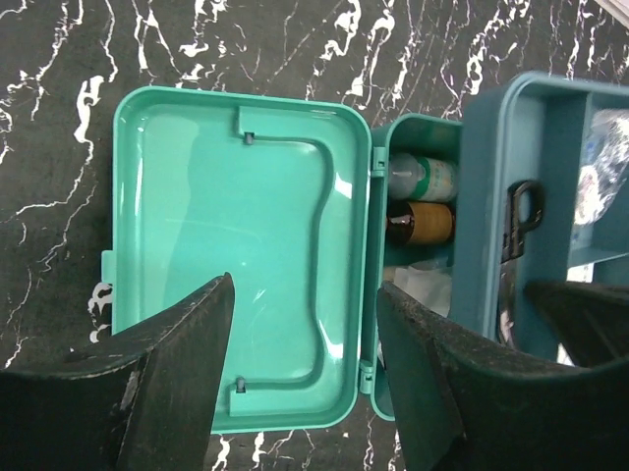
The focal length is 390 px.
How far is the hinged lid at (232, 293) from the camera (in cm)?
24.9
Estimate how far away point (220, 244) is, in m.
0.255
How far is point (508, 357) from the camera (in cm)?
7.4
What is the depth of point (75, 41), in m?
0.280
